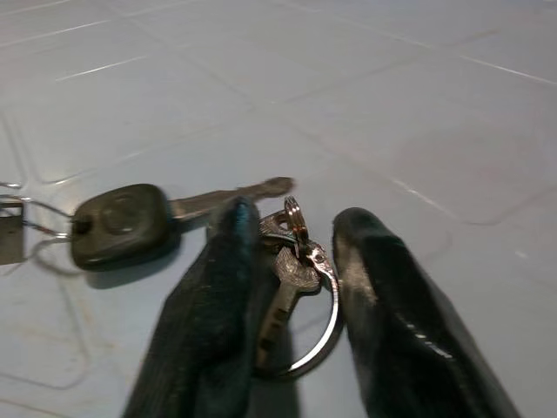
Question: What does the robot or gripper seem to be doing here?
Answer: It seems to be picking up a metal ring with a small key on it from a white surface.

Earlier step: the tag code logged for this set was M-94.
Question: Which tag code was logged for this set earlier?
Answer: The tag code logged earlier was M-94.

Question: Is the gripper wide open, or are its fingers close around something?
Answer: Close around something

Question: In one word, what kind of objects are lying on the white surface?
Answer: Keys

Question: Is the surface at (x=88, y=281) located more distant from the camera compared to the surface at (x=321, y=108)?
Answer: No.

